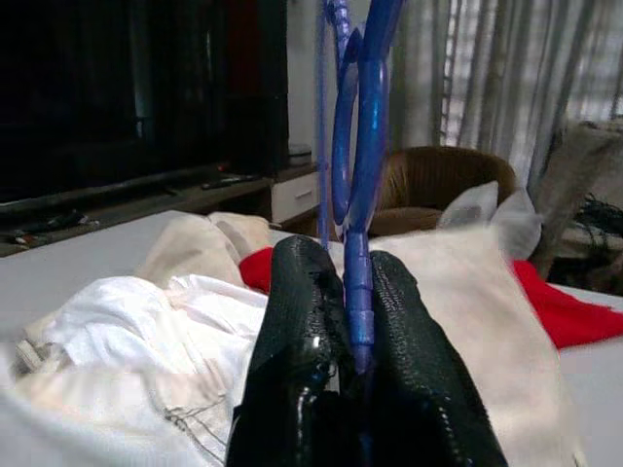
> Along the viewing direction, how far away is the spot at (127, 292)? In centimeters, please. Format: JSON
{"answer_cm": 30.5}
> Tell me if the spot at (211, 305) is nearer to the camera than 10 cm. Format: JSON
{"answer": false}
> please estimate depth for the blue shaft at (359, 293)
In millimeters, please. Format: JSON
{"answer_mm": 73}
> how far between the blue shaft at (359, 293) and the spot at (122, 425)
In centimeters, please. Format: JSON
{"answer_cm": 22.3}
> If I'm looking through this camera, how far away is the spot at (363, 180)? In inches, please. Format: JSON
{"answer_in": 3.1}
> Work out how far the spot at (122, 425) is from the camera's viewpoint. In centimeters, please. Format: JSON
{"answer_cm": 23.1}
